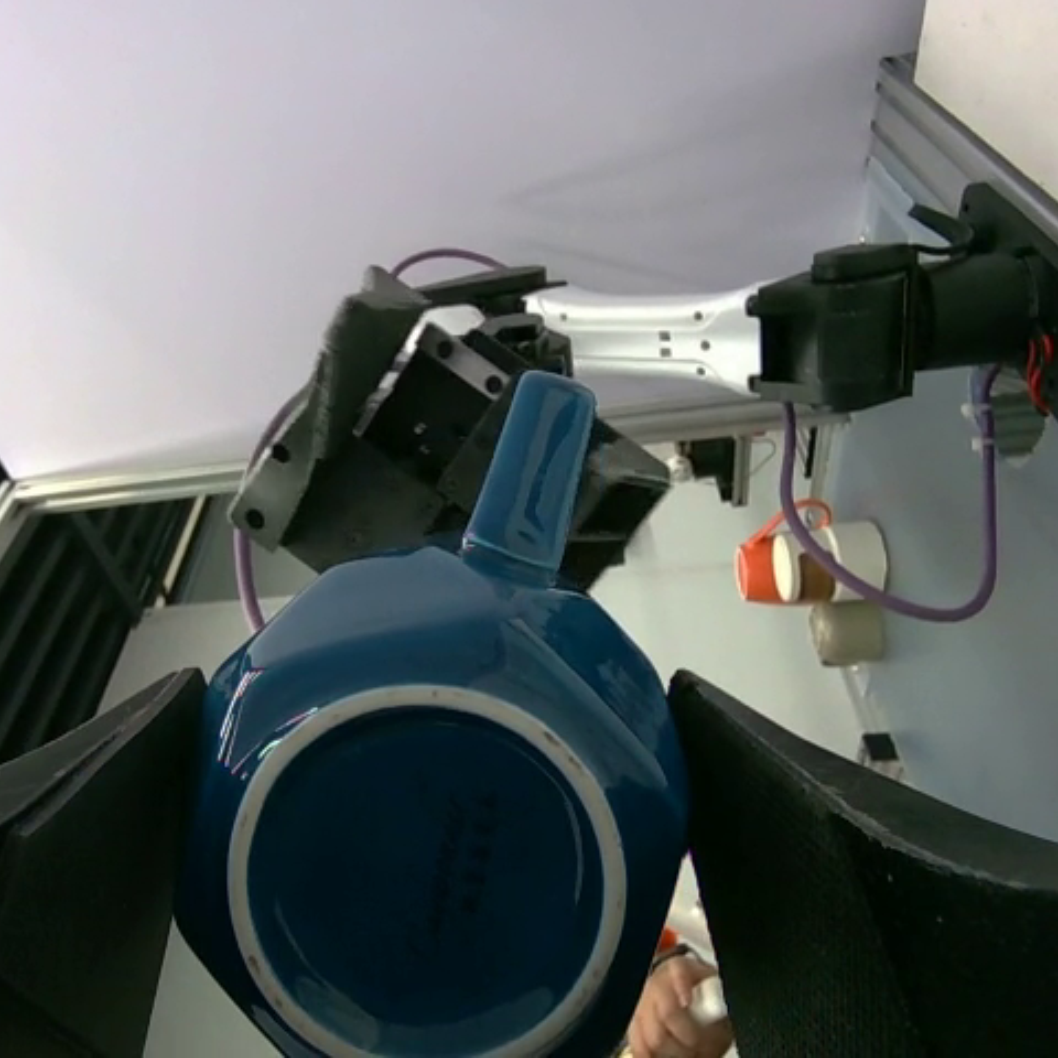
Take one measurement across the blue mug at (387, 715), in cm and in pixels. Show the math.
Physical size ≈ 6.0 cm
Endpoints: (203, 715), (668, 715)
Size in the image = 668 - 203 = 465 px
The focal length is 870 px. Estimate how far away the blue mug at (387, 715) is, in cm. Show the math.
Depth = focal length · physical size / size in the image = 870 · 6.0 / 465 = 11.2 cm
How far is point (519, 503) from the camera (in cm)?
13.4
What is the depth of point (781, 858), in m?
0.088
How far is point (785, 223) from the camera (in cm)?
76.4
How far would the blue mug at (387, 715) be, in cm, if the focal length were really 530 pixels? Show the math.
Depth = focal length · physical size / size in the image = 530 · 6.0 / 465 = 6.8 cm
